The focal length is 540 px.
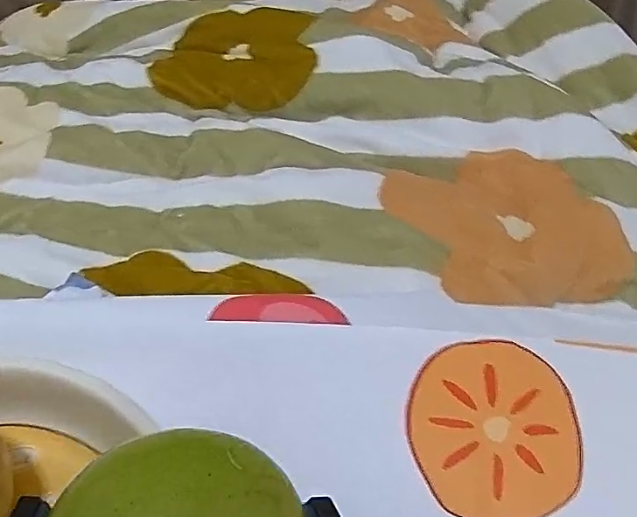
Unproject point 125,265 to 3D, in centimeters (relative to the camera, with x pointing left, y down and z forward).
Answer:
(19.6, 0.4, 52.5)

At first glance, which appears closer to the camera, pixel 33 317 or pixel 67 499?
pixel 67 499

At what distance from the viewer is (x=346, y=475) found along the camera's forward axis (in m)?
0.191

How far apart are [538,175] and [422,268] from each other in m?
0.217

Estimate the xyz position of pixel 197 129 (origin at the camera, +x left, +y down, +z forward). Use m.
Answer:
(0.146, -0.169, 0.665)

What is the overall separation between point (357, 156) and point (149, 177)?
0.803 ft

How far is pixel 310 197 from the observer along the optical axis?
21.96 inches

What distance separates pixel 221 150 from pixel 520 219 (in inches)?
13.67

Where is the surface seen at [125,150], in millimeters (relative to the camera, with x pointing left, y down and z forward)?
(231, -140, 630)

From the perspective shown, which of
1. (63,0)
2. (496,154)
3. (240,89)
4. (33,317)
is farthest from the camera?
(63,0)

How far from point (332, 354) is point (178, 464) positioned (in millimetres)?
144

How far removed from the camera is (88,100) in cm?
70.8

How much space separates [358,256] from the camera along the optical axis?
1.650ft

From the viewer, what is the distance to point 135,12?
2.819 feet

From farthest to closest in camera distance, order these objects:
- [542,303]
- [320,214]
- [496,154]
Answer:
[496,154] > [320,214] > [542,303]

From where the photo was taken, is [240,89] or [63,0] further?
[63,0]

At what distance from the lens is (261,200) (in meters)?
0.566

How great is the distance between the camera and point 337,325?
0.244 metres

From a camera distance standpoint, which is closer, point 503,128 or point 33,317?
point 33,317

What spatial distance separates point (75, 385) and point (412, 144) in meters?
0.521

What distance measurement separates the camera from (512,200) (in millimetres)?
563

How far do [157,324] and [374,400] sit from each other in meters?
0.108

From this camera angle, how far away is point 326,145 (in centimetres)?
63.4
